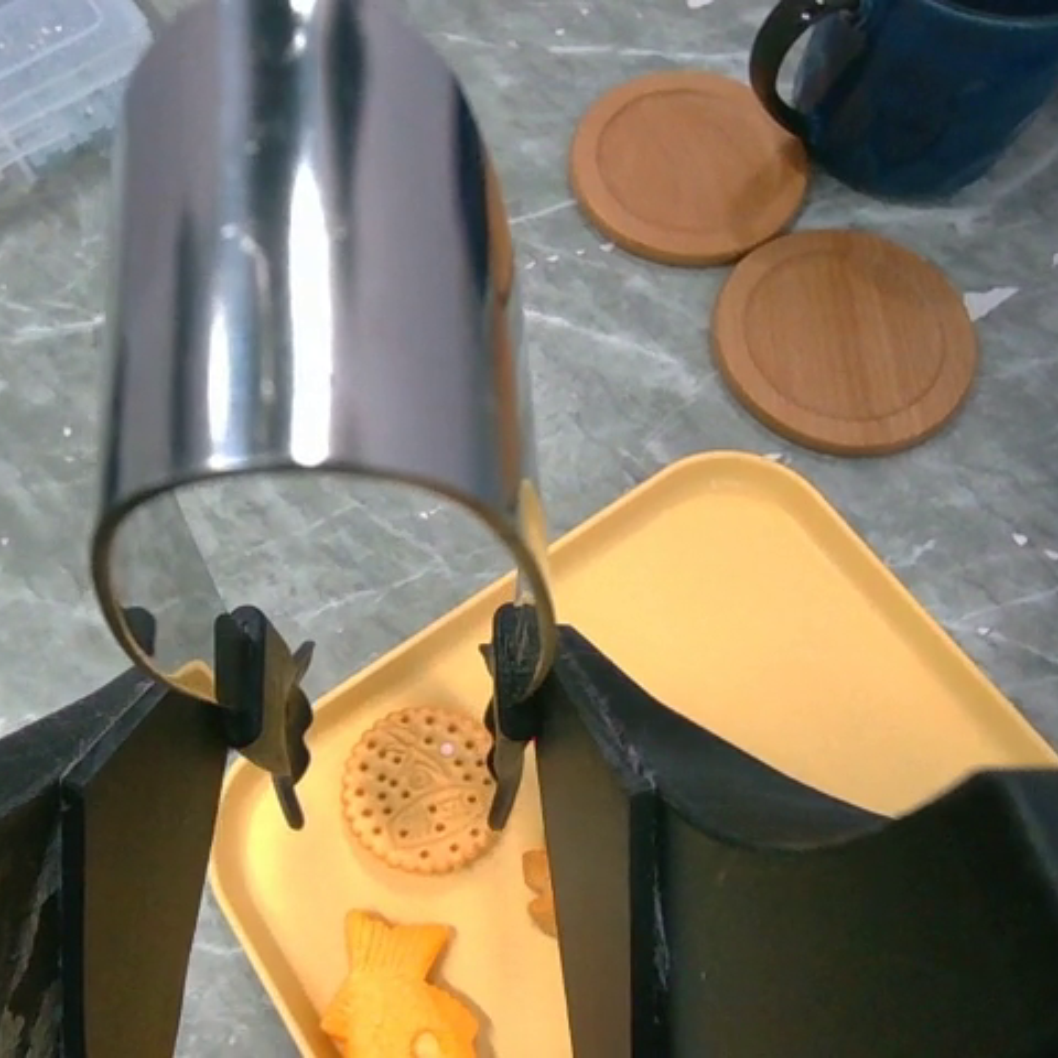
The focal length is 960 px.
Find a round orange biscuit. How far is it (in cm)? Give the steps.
Pixel: (419, 787)
Endpoints: (411, 703), (422, 873)
Span in pixels = √((422 - 411)² + (873 - 703)²) = 170 px
True span ≈ 4.9 cm
Depth = focal length · true span / span in pixels = 960 · 4.9 / 170 = 27.7 cm
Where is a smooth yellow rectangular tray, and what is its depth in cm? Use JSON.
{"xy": [726, 596], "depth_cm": 30.6}
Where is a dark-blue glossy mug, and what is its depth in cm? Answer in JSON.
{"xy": [926, 78], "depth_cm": 30.8}
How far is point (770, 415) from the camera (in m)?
0.324
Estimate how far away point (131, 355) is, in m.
0.088
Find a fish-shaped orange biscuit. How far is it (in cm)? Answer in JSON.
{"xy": [393, 990], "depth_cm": 25.6}
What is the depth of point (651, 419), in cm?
33.3
